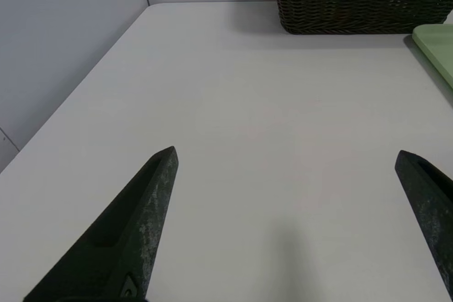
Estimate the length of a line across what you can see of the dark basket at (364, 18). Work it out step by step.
Real size ≈ 23.7 cm
Opposite edges: (279, 17), (446, 17)
Size in pixels = 446 - 279 = 167 px
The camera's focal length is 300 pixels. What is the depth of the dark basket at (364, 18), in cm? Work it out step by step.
Depth = focal length * real size / size in pixels = 300 * 23.7 / 167 = 42.6 cm
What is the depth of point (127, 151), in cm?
26.0
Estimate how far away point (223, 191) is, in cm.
22.6
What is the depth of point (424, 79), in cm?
33.8
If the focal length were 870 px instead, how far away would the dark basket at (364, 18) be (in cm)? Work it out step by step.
Depth = focal length * real size / size in pixels = 870 * 23.7 / 167 = 123.5 cm
